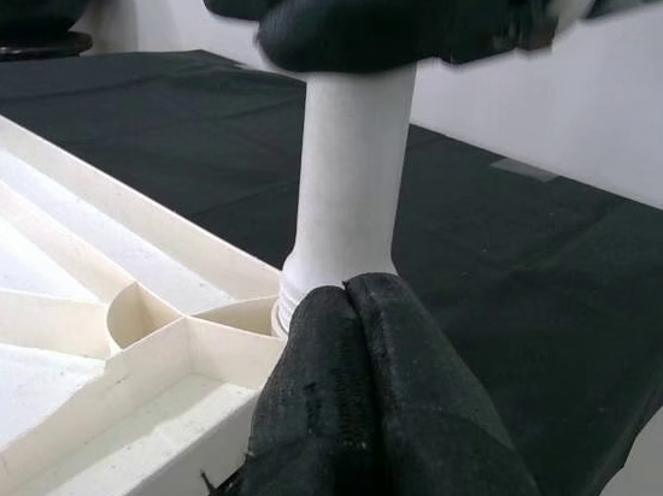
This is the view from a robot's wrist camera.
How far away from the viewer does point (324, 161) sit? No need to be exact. approx. 171 millimetres
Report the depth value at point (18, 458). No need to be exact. approx. 160 millimetres
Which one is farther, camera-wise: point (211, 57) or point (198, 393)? point (211, 57)
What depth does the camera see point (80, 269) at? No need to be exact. approx. 264 millimetres
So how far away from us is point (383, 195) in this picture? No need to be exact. approx. 179 millimetres
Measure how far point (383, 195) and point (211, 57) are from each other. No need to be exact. approx. 769 millimetres
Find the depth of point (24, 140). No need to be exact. approx. 387 millimetres
